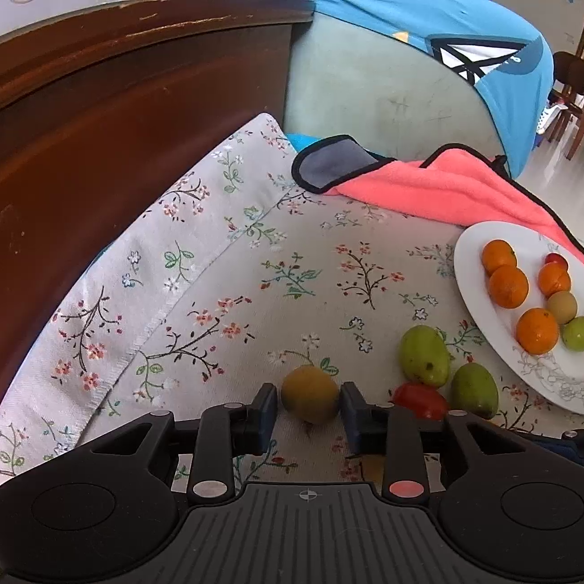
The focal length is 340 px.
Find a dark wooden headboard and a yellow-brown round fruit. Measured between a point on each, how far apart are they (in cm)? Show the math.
Dark wooden headboard: pixel (84, 157), depth ≈ 14.4 cm
Yellow-brown round fruit: pixel (309, 393), depth ≈ 14.1 cm
Offset in the image plane ≈ 17.7 cm
Depth offset = 14.4 − 14.1 = 0.3 cm
Straight-line distance = √(offset in the image plane² + depth offset²) = √(17.7² + 0.3²) = 17.7 cm
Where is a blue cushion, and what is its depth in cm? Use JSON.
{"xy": [488, 59], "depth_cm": 25.0}
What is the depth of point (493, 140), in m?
0.318
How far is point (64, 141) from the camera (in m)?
0.126
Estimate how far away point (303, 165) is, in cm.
30.8
